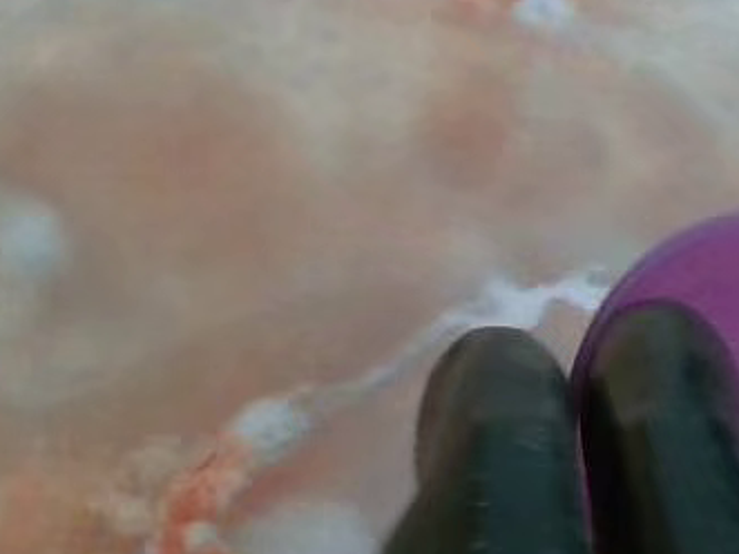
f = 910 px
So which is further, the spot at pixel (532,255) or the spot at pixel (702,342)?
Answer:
spot at pixel (532,255)
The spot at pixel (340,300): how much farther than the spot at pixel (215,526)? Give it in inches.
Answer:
1.1
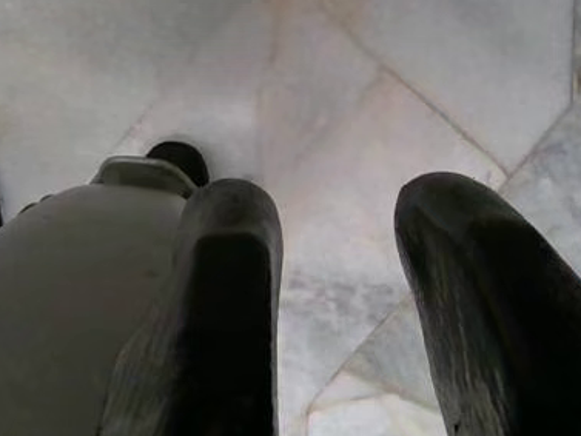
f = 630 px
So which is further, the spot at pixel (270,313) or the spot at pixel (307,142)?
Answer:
spot at pixel (307,142)
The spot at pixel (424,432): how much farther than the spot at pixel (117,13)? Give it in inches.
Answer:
3.9
